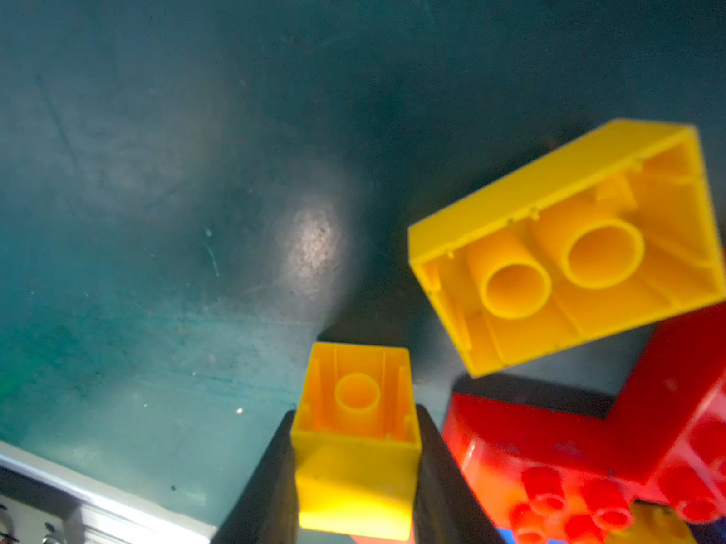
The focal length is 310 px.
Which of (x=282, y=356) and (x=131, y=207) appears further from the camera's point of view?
(x=282, y=356)

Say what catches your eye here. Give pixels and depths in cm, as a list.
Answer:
- longer yellow brick [571,245]: 6.1 cm
- small square yellow brick [357,391]: 8.5 cm

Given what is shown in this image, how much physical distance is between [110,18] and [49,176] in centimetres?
5.2

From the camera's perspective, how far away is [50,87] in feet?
0.253

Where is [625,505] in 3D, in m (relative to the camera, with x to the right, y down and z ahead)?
(0.071, 0.060, 0.091)

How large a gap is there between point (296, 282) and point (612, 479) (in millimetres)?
104

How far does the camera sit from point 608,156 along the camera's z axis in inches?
2.25

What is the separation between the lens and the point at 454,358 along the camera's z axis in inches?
4.07

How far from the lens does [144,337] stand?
0.116m

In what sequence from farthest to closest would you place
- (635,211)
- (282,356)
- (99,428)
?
(99,428) > (282,356) > (635,211)

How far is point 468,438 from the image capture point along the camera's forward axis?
99 millimetres

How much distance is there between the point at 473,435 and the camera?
3.86 inches

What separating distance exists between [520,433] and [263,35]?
0.413 feet

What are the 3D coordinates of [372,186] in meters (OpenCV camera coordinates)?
(0.003, -0.022, 0.081)

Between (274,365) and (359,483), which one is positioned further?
(274,365)

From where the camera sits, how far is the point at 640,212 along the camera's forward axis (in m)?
0.063

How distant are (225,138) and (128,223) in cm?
4.6

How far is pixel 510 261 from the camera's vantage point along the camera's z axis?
0.204 ft
